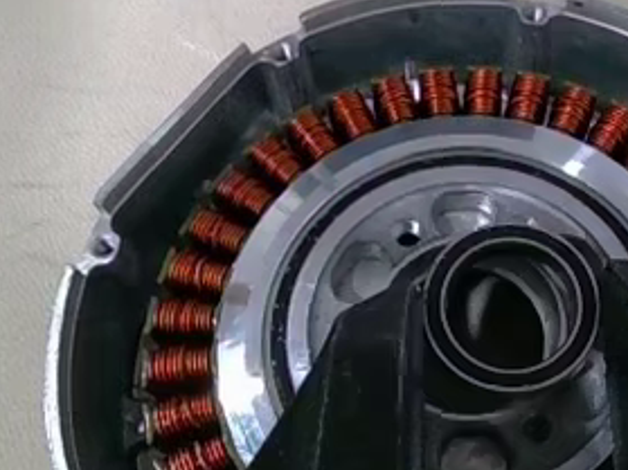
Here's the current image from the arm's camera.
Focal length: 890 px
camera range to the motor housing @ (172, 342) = 4.3 inches
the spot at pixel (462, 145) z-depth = 4.4 inches
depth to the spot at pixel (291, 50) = 4.7 inches
